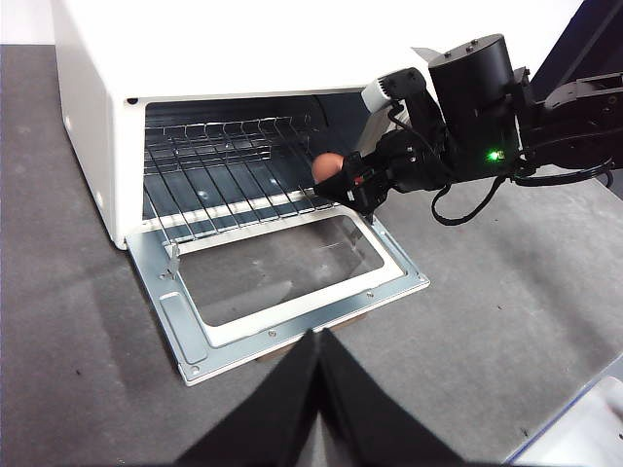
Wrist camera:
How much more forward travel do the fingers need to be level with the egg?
0.403 meters
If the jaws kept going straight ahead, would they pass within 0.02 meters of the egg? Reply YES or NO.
NO
